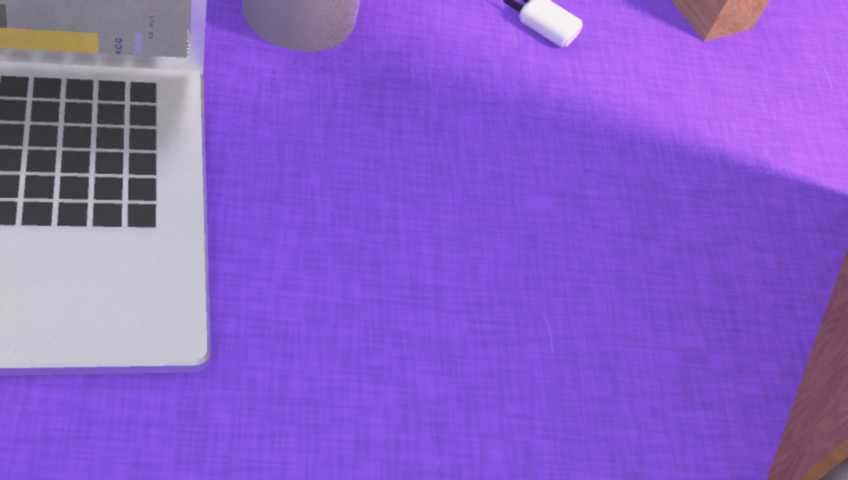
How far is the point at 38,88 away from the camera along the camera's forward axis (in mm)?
672

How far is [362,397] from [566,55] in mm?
328

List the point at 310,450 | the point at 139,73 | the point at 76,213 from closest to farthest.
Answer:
1. the point at 310,450
2. the point at 76,213
3. the point at 139,73

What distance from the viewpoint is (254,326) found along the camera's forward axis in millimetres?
624

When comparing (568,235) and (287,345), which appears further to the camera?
(568,235)

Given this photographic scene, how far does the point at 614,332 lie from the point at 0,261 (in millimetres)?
357

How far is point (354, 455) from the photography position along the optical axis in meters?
0.592

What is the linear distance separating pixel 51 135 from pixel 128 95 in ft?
0.183

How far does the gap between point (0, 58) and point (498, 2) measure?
1.166ft

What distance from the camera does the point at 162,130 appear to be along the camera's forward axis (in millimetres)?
675

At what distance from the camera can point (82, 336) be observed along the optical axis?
585 mm

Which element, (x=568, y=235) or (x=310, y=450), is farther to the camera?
(x=568, y=235)

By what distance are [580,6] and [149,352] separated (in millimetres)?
440

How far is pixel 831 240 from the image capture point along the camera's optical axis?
0.758 metres

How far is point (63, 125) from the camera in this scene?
0.661 meters

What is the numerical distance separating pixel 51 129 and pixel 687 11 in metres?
0.485

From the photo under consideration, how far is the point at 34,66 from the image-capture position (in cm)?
68.3

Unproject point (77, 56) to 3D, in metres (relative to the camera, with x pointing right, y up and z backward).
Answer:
(-0.215, 0.114, -0.687)

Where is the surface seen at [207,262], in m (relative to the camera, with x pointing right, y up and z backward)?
(-0.123, -0.013, -0.629)

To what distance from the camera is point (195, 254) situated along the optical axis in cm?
62.9

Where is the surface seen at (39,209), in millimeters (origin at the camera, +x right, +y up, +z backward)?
(-217, 17, -623)

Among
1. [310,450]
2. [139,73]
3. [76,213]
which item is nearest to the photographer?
[310,450]
